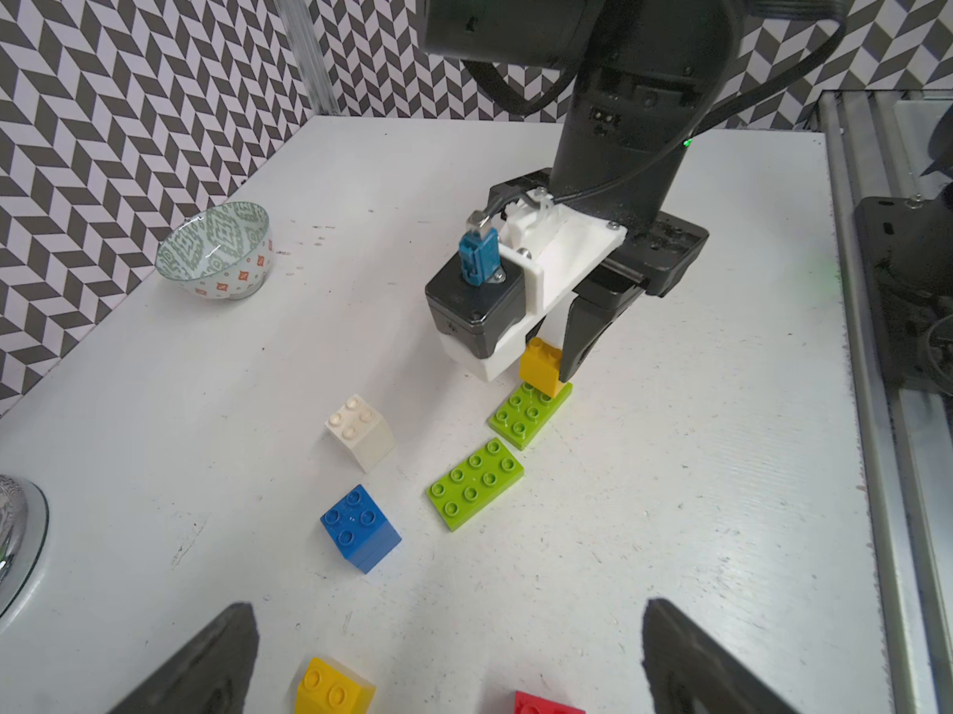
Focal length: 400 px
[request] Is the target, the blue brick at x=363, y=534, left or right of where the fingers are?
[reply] left
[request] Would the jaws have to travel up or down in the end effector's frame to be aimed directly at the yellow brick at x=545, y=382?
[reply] down
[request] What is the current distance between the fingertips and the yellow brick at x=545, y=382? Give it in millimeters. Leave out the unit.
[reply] 212
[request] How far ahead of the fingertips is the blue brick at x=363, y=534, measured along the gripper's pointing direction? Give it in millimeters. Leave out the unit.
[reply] 108
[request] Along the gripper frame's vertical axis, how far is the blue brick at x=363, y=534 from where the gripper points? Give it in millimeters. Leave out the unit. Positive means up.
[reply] -93
